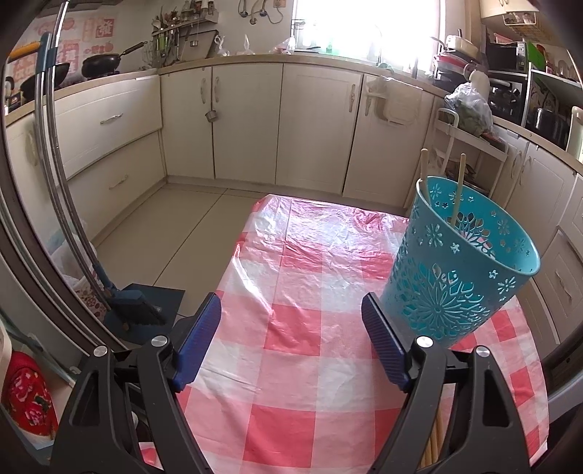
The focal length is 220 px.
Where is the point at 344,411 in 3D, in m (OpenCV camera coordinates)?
(0.048, 0.153, 0.149)

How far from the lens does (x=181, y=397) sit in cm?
14.1

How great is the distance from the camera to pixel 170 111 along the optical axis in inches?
39.15

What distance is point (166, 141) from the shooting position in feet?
3.67

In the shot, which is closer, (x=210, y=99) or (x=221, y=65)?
(x=221, y=65)

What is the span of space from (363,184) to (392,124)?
365 mm

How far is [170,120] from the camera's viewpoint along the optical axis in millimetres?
1029

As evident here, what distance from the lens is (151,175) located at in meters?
1.13

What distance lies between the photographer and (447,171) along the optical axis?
0.83 meters

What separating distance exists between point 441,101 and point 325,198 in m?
0.84

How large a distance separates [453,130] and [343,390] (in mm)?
952

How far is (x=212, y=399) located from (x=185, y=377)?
0.12m

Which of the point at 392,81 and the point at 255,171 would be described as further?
the point at 255,171

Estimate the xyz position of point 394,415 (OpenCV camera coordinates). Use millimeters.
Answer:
(97, 165, 141)

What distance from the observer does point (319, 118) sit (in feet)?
3.13

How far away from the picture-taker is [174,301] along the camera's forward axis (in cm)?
67.3

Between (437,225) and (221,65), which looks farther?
(221,65)

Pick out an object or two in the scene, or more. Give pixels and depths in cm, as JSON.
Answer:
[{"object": "teal cut-out holder", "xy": [463, 263], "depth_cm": 10.2}, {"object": "pink-checked tablecloth", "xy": [292, 346], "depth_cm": 20.0}]
